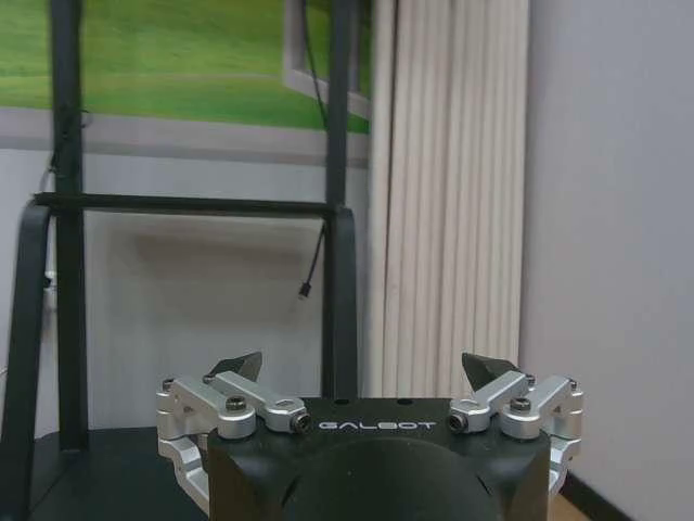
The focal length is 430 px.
How much distance separates the camera from pixel (336, 16), in centimeters? A rough figure will do. Leave out the unit.
Answer: 86
Pixel (115, 300) and pixel (227, 202): which of them is farther from the lens?
Answer: pixel (115, 300)
Compute the norm of the vector from pixel (422, 221) to pixel (115, 300). Give it in centimeters. A rough figure will do. Leave out the unit.
Answer: 71
Checking: how far is pixel (422, 221) from my camera right now, in centimeters? A rough figure will do. Leave out the unit.
Answer: 93
